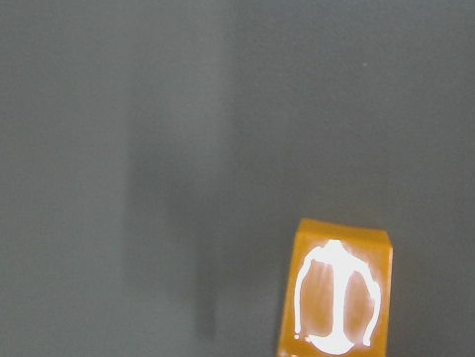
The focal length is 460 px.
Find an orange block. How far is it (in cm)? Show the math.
Pixel: (334, 325)
Edge pixels: (286, 294), (388, 302)
Apparent span = sqrt((388 - 286)^2 + (302 - 294)^2) = 102 px
True span: about 3.1 cm
Distance from the camera = focal length * true span / apparent span = 460 * 3.1 / 102 = 14.0 cm
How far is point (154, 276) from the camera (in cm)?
17.5
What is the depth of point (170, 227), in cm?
17.3
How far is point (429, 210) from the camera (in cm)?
16.3
